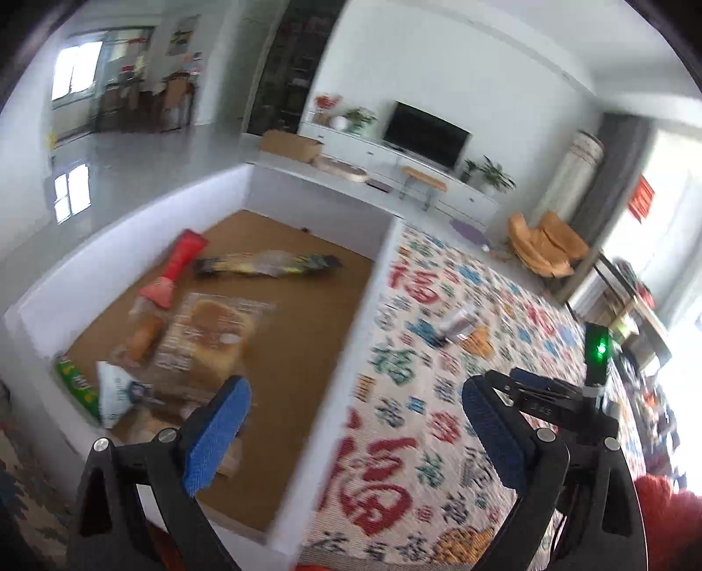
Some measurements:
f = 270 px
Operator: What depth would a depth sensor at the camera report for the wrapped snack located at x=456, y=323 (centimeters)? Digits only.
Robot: 42
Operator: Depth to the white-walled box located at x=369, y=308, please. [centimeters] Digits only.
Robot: 25
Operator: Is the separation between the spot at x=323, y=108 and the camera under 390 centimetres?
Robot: yep
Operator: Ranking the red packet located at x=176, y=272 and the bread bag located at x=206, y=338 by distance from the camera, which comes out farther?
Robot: red packet
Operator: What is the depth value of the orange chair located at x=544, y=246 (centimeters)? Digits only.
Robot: 196
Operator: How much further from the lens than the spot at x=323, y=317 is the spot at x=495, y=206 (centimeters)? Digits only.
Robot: 217
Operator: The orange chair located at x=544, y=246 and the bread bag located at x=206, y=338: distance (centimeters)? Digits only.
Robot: 260
